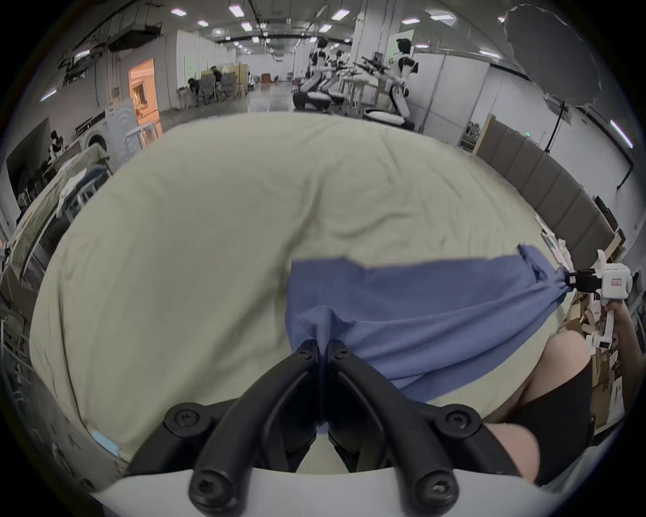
Check if point <300, 192> is closer to camera than point <302, 303>. True or false? false
From where this photo was taken, how far away is point <350, 288>? Roughly is fine. 18 centimetres
Need depth of point <384, 124> from the camera. Roughly is fine. 203 centimetres
closer to camera: point <310, 270> or point <318, 132>? point <310, 270>
In the actual world, point <318, 132> is how far from point <350, 288>? Roughly is fine. 56 centimetres
depth of point <267, 247>
Roughly is fine. 21 centimetres
